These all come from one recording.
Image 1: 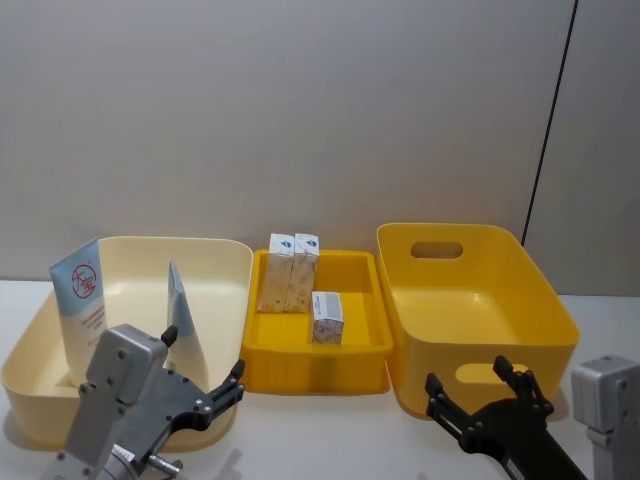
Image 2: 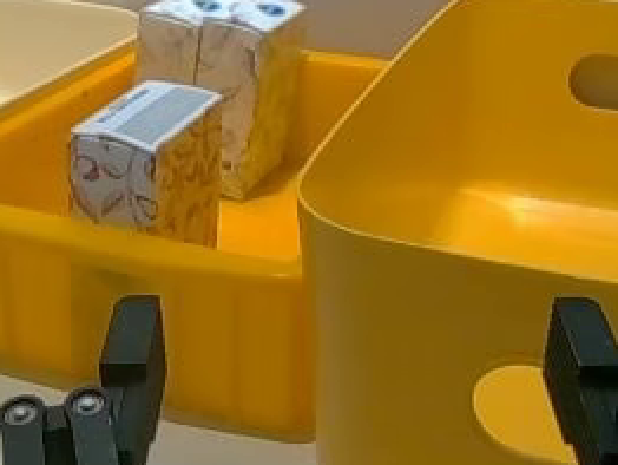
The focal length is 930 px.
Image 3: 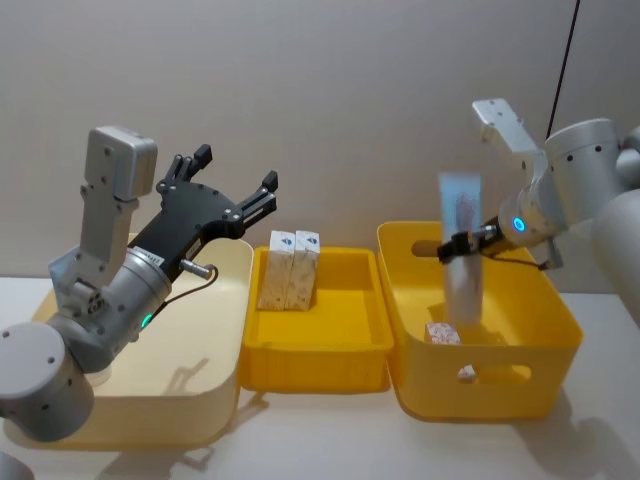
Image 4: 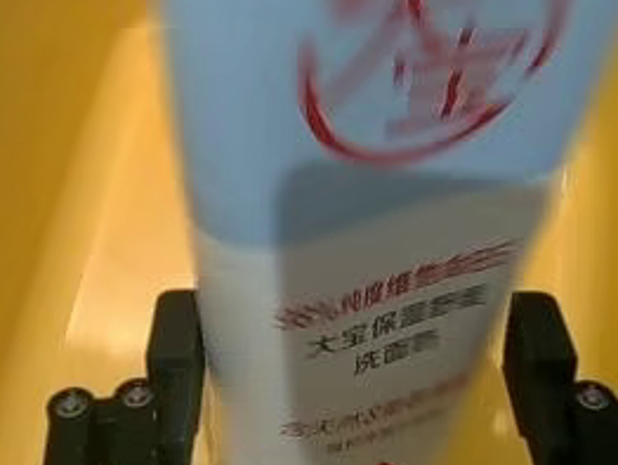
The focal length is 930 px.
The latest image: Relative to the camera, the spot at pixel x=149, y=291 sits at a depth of 12.5 in.
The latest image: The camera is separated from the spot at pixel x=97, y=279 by 12.4 in.
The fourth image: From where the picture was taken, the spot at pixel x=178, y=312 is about 6.5 in away.
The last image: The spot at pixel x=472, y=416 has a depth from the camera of 12.4 in.
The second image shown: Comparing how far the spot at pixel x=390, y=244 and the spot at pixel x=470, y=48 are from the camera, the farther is the spot at pixel x=470, y=48.
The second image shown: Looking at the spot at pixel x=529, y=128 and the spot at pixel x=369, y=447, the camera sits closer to the spot at pixel x=369, y=447.
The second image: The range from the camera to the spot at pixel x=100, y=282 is 13.2 in.
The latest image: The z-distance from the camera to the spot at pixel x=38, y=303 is 12.1 in.
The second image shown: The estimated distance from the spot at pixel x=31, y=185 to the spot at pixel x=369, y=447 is 9.2 in.
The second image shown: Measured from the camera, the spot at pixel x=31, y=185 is 17.1 in away.
